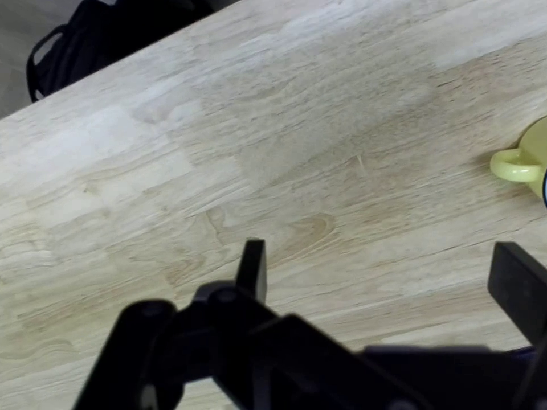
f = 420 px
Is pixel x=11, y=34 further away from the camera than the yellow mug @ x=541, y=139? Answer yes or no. yes
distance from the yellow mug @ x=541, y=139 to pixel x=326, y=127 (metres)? Roughly 0.208 metres in a straight line.
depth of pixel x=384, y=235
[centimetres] I'd estimate 49.0 centimetres.
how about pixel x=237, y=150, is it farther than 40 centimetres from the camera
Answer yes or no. yes
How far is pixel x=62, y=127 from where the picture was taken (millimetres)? 502 millimetres or so.
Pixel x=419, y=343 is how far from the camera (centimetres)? Roughly 54.8 centimetres from the viewpoint.
